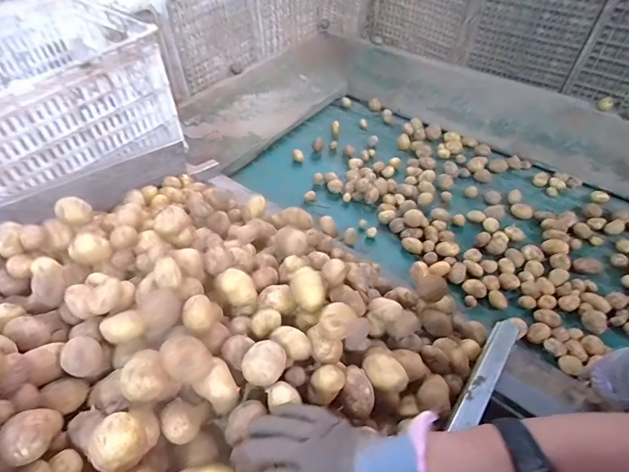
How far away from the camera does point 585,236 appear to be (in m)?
1.073

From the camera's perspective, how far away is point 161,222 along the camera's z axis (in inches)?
21.80

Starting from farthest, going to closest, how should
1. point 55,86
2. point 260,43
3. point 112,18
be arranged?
point 260,43 → point 112,18 → point 55,86

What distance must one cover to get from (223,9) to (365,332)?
1139 mm

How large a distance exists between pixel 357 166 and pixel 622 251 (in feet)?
2.429

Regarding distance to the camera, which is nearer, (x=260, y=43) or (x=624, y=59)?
(x=624, y=59)

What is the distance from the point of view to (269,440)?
350mm

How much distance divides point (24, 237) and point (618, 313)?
1.179 metres

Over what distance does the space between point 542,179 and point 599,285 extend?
361 millimetres

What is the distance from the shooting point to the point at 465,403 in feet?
1.544

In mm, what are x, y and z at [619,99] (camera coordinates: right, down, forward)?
(904, -405, 1192)

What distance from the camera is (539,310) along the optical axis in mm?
902

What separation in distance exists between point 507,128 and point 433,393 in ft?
3.723

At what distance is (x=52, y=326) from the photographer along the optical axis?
47.8 centimetres

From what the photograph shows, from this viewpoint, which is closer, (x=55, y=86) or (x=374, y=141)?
(x=55, y=86)

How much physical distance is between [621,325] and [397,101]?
996mm

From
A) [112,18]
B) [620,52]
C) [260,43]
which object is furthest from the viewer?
[260,43]

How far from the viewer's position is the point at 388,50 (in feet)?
4.926

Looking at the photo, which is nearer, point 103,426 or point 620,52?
point 103,426

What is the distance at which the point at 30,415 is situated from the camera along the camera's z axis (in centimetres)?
33.2

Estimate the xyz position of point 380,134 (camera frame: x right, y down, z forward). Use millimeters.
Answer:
(220, -340, 1316)

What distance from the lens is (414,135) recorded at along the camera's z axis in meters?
1.311

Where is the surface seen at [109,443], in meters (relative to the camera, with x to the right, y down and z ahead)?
(-0.182, 0.184, 0.328)
